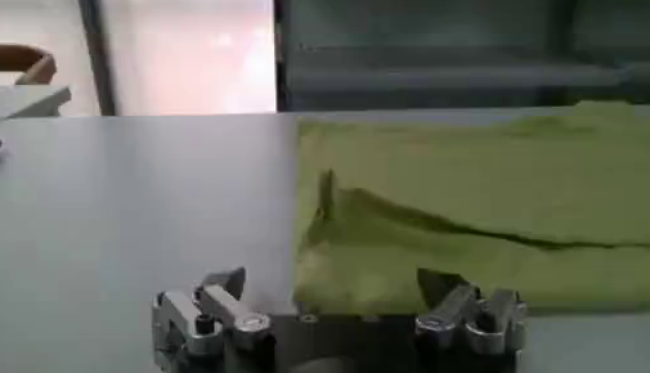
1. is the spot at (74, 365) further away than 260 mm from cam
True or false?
False.
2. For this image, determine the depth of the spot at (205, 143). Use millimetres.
Around 441 mm.
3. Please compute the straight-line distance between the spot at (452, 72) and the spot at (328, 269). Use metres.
Around 0.975 m.
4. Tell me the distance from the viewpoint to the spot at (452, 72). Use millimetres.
Around 1098 mm.
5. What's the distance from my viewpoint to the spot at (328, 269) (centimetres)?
Around 24.3 cm.
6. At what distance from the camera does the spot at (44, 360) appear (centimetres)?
Around 18.8 cm.
